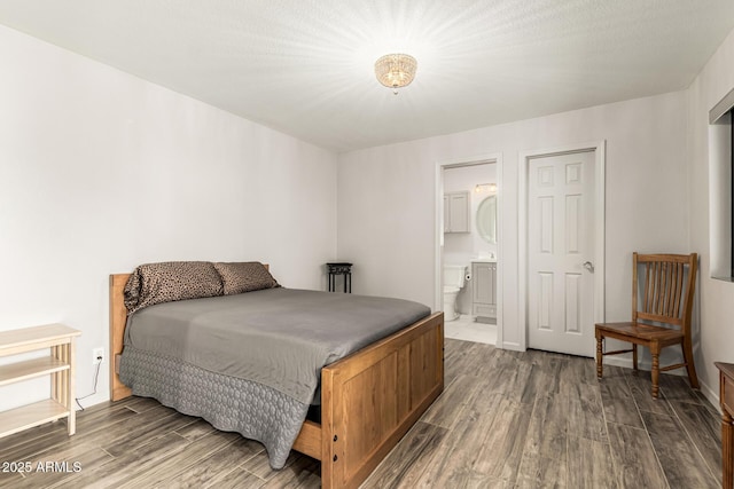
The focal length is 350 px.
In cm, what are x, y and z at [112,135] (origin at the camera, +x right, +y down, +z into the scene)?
(-189, -81, 264)

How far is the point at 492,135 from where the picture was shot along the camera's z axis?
154 inches

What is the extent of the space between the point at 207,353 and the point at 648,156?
12.7 feet

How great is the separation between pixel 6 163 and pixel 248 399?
2.05 metres

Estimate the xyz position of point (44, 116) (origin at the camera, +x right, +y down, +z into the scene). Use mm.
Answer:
(-2094, -833, 2301)

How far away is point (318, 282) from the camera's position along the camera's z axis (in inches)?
184

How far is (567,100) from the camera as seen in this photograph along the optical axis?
321cm

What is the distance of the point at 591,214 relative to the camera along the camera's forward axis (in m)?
3.50

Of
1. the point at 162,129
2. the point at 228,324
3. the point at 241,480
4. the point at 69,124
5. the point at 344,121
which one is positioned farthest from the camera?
the point at 344,121

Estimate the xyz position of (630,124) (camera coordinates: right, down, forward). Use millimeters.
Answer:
(2391, -1094, 3223)

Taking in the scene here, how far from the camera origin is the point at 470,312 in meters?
5.44

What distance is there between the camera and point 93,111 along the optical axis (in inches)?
100

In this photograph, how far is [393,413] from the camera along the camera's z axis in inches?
78.3

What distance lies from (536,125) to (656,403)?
263cm

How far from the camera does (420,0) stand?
1896mm

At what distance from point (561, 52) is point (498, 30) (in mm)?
575

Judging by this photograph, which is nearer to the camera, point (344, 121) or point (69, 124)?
point (69, 124)

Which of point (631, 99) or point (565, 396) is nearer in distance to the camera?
point (565, 396)

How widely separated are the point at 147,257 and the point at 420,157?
3.09 meters

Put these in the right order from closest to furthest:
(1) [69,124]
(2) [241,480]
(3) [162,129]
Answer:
(2) [241,480] → (1) [69,124] → (3) [162,129]

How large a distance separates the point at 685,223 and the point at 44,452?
4787 mm

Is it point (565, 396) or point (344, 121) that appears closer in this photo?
point (565, 396)

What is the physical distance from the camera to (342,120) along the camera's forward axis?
372 cm
